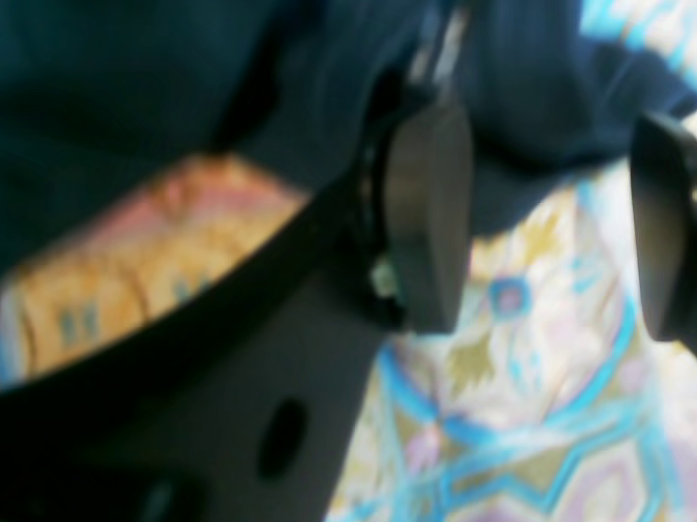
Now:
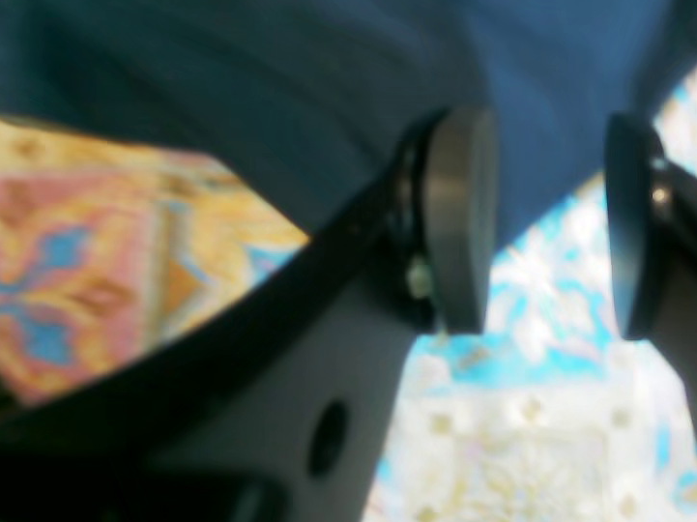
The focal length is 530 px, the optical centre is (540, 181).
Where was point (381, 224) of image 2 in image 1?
on the gripper
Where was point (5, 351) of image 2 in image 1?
out of view
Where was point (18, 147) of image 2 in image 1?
out of view
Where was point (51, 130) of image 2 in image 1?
out of view
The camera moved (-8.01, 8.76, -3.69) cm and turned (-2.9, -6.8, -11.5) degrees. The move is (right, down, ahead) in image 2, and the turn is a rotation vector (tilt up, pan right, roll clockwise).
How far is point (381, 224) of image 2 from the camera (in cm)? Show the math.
In image 1: it moves with the camera, so can't triangulate
Depth by eye: about 8.2 cm
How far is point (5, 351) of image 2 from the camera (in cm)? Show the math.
In image 1: out of view, so can't triangulate
Depth by eye: about 17.7 cm
